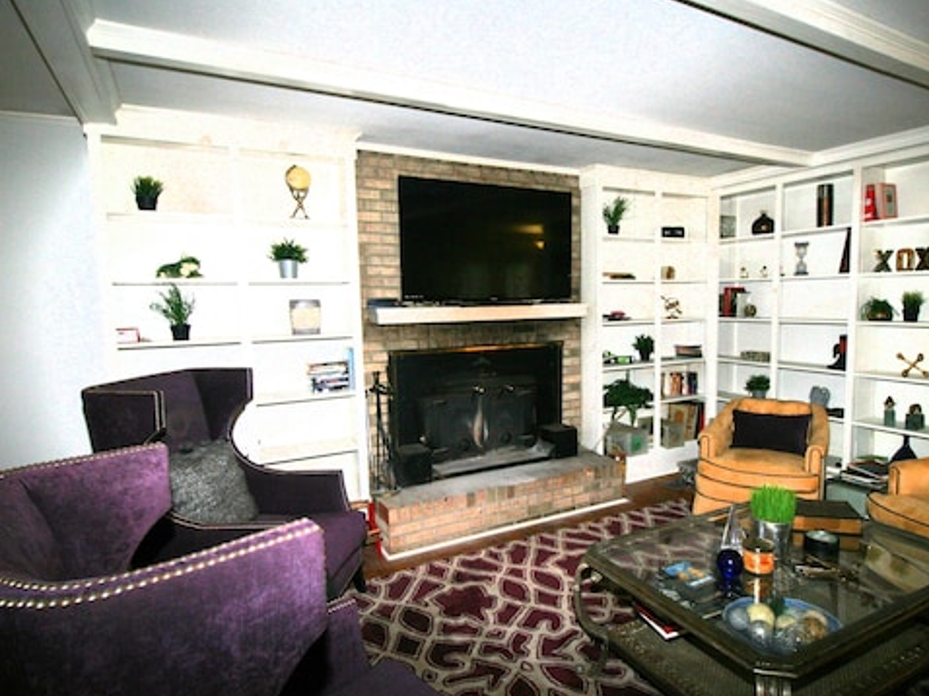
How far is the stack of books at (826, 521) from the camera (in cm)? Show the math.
Edges: (793, 524), (864, 524)
Physical size ≈ 31.8 cm
Size in the image = 864 − 793 = 71 px
Focal length ≈ 560 px
Depth = focal length × physical size ÷ size in the image = 560 × 31.8 ÷ 71 = 250.8 cm
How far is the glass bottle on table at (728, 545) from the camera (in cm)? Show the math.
Edges: (732, 505), (727, 595)
Physical size ≈ 34.0 cm
Size in the image = √((732 − 727)² + (595 − 505)²) = 90 px
Depth = focal length × physical size ÷ size in the image = 560 × 34.0 ÷ 90 = 211.6 cm
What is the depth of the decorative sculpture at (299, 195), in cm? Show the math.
Edges: (297, 164), (297, 218)
Physical size ≈ 34.8 cm
Size in the image = 218 − 164 = 54 px
Depth = focal length × physical size ÷ size in the image = 560 × 34.8 ÷ 54 = 360.9 cm
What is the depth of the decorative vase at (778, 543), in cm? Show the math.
Edges: (777, 522), (777, 568)
Physical size ≈ 19.3 cm
Size in the image = 568 − 522 = 46 px
Depth = focal length × physical size ÷ size in the image = 560 × 19.3 ÷ 46 = 235.0 cm
